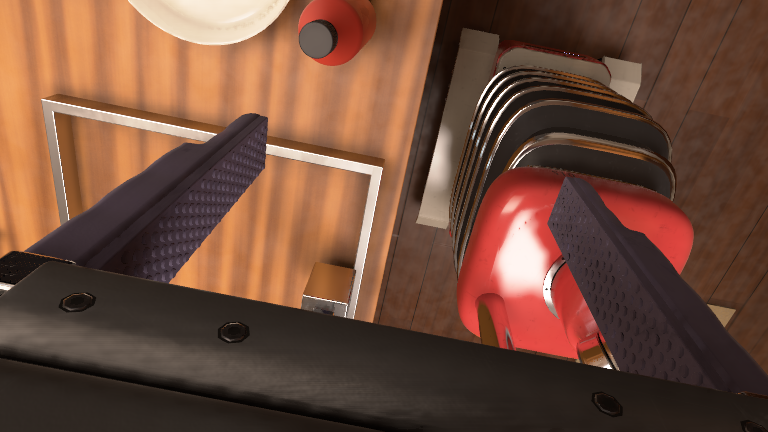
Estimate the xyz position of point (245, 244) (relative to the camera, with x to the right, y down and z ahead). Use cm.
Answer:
(-20.6, 4.2, 70.2)

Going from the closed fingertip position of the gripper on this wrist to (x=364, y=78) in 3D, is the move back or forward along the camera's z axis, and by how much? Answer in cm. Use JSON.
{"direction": "forward", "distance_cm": 37.2}

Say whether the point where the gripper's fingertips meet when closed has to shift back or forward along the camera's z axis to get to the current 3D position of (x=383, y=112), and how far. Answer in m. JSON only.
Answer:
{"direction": "forward", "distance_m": 0.389}

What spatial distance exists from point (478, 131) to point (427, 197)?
354 mm

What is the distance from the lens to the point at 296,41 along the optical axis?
0.565m

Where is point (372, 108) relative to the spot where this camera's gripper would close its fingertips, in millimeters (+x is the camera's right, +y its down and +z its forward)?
(-27, -116, 388)

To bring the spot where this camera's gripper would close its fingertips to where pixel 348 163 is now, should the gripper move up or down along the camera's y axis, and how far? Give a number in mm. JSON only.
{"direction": "up", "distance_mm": 47}

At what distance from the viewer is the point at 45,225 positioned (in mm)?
715

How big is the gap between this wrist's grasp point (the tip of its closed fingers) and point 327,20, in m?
0.247

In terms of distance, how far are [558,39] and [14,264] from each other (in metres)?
1.508

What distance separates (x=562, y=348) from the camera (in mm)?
839

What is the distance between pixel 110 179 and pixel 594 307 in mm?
694

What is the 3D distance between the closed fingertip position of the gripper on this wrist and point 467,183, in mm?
963

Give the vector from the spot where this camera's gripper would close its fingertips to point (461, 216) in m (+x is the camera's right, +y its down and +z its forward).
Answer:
(0.169, 0.021, 0.897)

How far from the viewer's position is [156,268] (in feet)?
0.396

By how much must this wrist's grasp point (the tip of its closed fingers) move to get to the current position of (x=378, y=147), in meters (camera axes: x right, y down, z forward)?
(-0.019, -0.070, 0.410)

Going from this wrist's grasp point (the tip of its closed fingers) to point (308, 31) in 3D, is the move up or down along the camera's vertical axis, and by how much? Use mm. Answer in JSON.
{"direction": "up", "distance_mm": 125}

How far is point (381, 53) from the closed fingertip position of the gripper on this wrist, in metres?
0.398

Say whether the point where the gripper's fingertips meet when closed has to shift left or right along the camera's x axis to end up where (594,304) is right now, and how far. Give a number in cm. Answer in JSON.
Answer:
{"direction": "right", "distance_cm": 5.7}

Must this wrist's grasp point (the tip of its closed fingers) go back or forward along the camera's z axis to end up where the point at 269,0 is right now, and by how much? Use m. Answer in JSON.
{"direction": "forward", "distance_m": 0.322}
